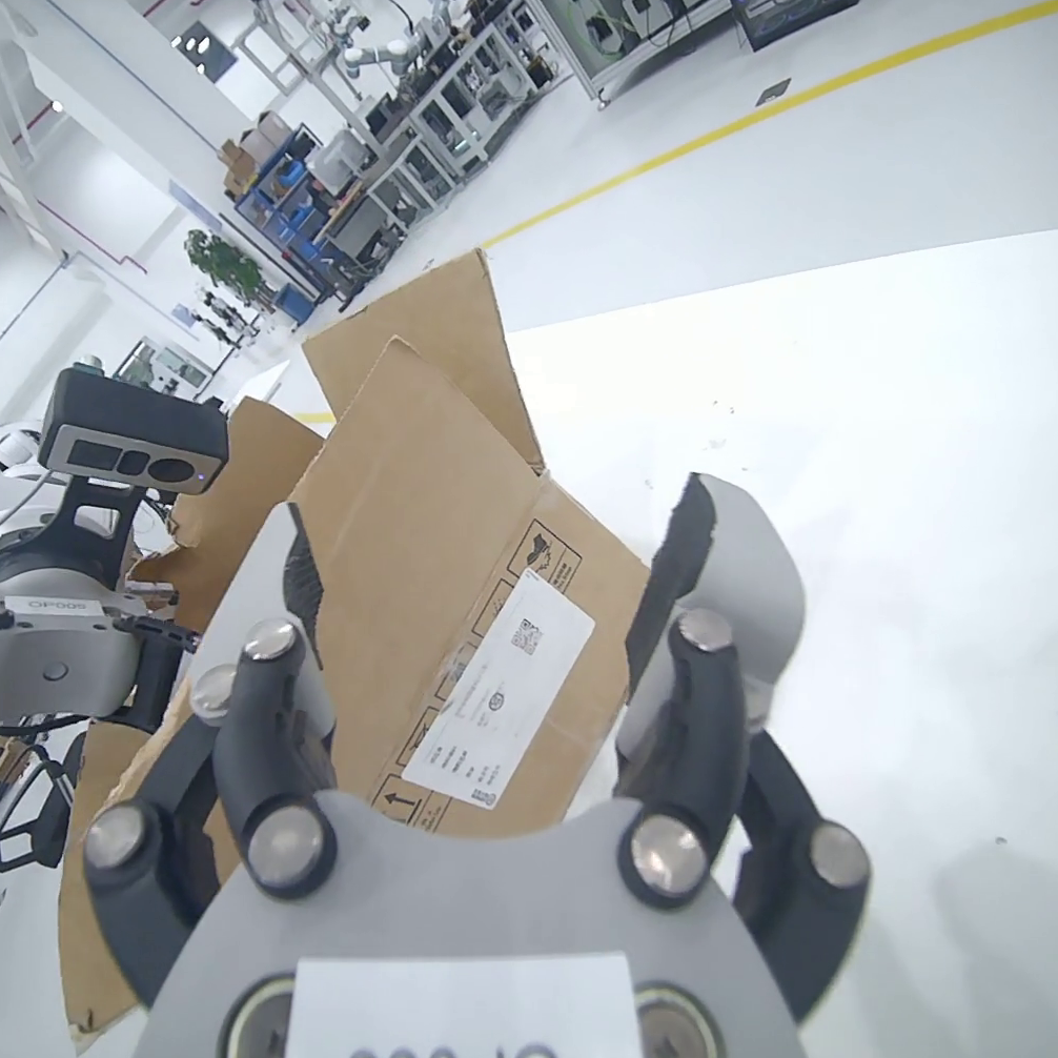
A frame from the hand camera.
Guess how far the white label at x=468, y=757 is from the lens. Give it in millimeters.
Roughly 280 millimeters from the viewpoint.

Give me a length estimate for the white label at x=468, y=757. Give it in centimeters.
About 12.7 centimeters.

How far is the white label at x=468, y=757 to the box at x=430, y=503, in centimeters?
Somewhere around 14.6 centimeters.

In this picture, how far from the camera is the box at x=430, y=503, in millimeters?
I'd estimate 244 millimeters.

